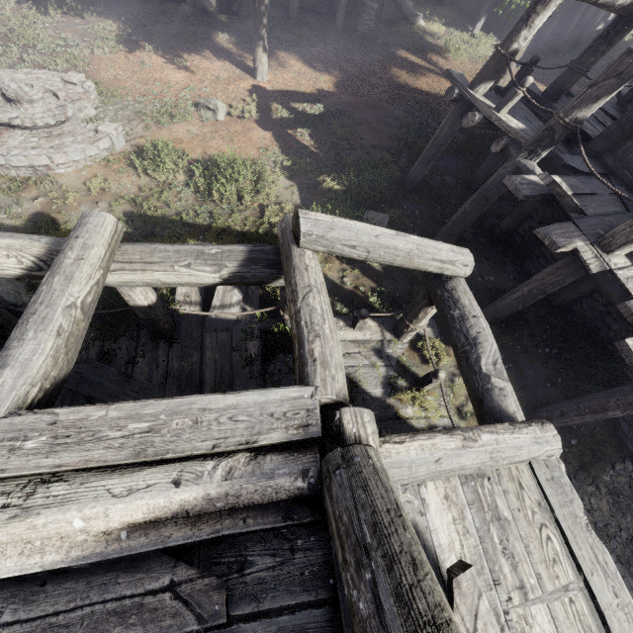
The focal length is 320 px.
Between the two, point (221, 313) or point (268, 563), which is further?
point (221, 313)

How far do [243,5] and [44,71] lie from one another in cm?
954

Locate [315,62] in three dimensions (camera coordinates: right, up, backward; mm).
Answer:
(-61, 10439, -13023)

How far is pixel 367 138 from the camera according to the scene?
10773mm

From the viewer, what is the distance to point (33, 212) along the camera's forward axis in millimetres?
6977

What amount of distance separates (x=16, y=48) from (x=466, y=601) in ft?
54.2

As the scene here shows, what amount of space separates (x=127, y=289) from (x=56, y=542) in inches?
119

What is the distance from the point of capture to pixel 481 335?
158 inches

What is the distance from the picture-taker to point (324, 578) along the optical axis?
6.54 ft

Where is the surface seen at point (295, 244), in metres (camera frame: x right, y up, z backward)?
(-0.23, 0.79, -3.48)

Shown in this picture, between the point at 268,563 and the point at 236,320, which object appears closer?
the point at 268,563

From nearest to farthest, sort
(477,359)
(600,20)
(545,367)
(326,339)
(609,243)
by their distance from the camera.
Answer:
(326,339)
(477,359)
(609,243)
(545,367)
(600,20)

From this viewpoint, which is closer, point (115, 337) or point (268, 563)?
point (268, 563)

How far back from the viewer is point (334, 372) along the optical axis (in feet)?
8.47

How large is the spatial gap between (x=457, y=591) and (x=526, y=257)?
28.8ft

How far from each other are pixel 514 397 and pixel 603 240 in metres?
3.46

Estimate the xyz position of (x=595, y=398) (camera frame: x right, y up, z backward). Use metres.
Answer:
(4.85, -1.42, -5.50)

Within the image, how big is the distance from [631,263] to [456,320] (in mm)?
3492

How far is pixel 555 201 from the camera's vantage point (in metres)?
5.60

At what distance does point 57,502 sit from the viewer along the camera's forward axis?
1.75 meters

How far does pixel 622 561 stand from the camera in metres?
6.40

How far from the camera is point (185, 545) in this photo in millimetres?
1949

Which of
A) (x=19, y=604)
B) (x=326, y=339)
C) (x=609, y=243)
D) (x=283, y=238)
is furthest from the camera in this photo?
(x=609, y=243)
